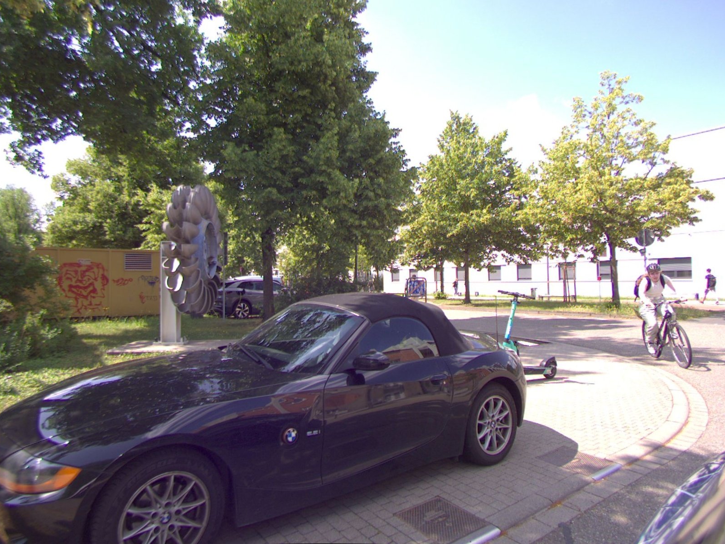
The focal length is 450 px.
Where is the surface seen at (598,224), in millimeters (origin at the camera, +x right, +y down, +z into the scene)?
(8965, -1731, 17867)

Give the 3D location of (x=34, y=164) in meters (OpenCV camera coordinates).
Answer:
(-12.51, -3.93, 16.21)

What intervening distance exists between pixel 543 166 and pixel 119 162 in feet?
78.0

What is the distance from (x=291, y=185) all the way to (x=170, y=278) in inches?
173

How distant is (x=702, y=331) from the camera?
12.2 meters

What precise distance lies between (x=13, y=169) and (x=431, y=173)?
1729 cm

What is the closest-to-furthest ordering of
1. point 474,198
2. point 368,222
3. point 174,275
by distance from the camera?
point 174,275, point 368,222, point 474,198

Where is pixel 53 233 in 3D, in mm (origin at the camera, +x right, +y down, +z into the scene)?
(-20032, -2377, 27669)

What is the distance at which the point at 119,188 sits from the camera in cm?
2683

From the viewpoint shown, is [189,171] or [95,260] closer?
[95,260]

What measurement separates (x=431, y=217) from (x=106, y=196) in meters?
19.0

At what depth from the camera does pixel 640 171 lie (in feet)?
64.6

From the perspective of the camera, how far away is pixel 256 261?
140ft

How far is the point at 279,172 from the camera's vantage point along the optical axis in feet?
36.0

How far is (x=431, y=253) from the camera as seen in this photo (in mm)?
31168

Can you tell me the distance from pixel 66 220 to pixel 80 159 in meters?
4.23

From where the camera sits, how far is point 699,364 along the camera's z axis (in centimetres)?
778

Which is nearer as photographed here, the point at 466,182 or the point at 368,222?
the point at 368,222

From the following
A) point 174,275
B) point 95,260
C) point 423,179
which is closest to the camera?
point 174,275

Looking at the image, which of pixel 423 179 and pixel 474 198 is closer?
pixel 474 198

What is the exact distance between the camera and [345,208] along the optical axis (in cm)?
1050

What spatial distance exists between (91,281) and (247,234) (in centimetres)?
719

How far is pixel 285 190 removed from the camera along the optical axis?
11.8 meters
